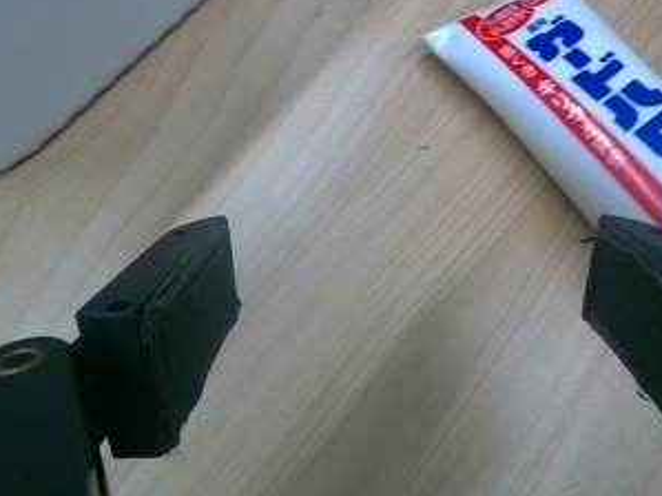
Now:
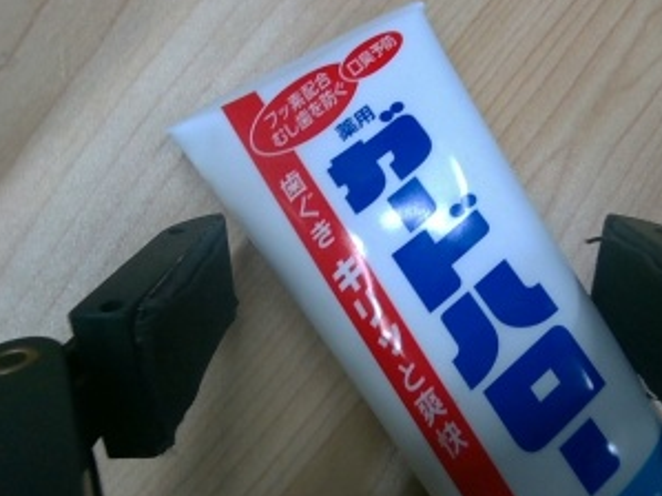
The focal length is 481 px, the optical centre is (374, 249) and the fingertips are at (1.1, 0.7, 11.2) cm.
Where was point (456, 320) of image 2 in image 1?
[613, 104]
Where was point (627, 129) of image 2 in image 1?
out of view
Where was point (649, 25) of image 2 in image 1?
out of view
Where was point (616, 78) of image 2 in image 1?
out of view
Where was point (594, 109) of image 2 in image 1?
out of view
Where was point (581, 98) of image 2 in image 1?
out of view
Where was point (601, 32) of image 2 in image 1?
out of view
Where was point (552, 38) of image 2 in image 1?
[641, 0]
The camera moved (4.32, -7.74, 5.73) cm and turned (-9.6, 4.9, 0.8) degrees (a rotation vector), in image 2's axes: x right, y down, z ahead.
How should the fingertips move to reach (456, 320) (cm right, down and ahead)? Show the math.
In image 1: (613, 104)
Lens distortion: small
Corrected for the turn = (613, 104) rotated by (9.6, -4.9, -0.8) degrees = (575, 15)
Parallax in y = 15 - 320 = -305 px
Pixels from centre = 15 - 249 = -234 px
Depth = (focal length * move down - pixels from centre * move ahead) / parallax = (481 * (-7.74) - (-234) * 5.73) / (-305) = (-3722.94 - (-1340.82)) / (-305) = -2382.12 / (-305) = 7.8 cm
Right of the camera = (x - centre x) * depth / focal length = (456 - 374) * 7.8 / 481 = 1.3 cm
Down from the camera = (y - centre y) * depth / focal length = (320 - 249) * 7.8 / 481 = 1.2 cm
Offset = (right, down, depth) - fingertips = (1.3, 1.2, 7.8) - (1.1, 0.7, 11.2) = (0.2, 0.5, -3.4) cm
Would the fingertips close on that exact spot? maybe
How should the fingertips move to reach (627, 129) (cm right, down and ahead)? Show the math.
In image 1: out of view, so can't triangulate
Depth by eye ~ 11.8 cm
Right of the camera = (x - centre x) * depth / focal length = (627 - 374) * 11.8 / 481 = 6.2 cm
Down from the camera = (y - centre y) * depth / focal length = (129 - 249) * 11.8 / 481 = -2.9 cm
Offset = (right, down, depth) - fingertips = (6.2, -2.9, 11.8) - (1.1, 0.7, 11.2) = (5.1, -3.6, 0.6) cm
Would the fingertips close on that exact spot? no
